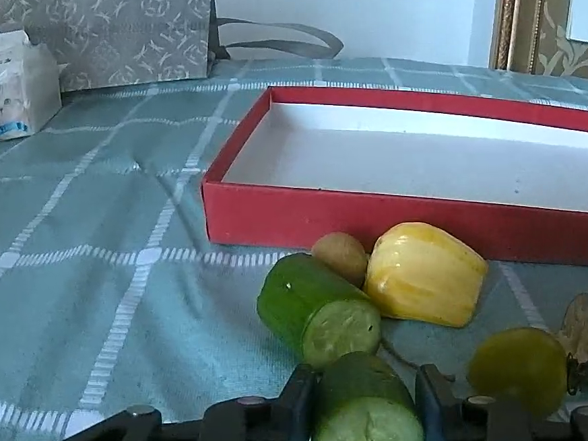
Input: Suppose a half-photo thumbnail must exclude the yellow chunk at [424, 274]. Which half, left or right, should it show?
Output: left
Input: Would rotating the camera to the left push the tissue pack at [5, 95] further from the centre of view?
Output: no
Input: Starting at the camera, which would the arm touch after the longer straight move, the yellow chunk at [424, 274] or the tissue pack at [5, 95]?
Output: the tissue pack
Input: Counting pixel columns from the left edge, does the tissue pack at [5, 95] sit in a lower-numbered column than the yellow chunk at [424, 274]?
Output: yes
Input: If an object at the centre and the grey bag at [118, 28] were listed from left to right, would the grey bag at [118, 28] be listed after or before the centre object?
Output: before
